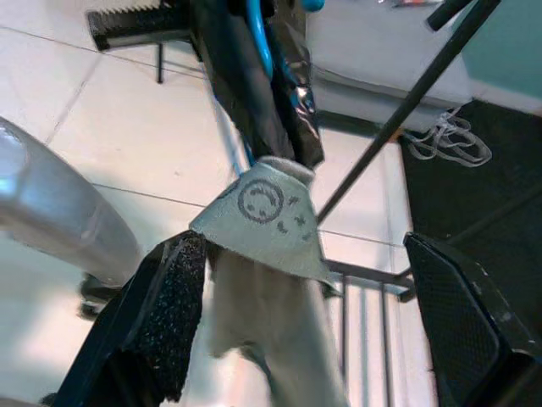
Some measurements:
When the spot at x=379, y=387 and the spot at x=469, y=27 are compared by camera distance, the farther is the spot at x=379, y=387.
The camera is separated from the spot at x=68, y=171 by 15.4in.
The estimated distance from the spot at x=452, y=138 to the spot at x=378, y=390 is 38.4in.
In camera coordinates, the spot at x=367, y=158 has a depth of 21.4in.
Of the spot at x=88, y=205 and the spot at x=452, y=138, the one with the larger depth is the spot at x=452, y=138.
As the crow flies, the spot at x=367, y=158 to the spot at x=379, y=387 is 25.3in.
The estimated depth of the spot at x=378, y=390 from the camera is 33.9in.
